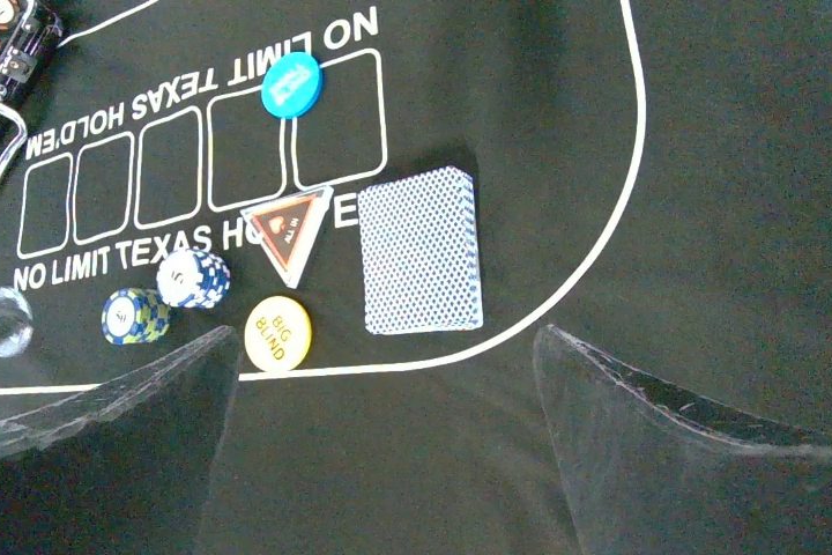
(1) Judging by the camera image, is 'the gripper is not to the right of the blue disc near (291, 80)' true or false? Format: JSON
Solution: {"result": "false"}
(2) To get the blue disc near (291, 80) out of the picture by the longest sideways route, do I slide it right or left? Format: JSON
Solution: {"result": "right"}
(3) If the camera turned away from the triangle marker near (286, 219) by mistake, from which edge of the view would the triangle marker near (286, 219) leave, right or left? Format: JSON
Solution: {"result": "left"}
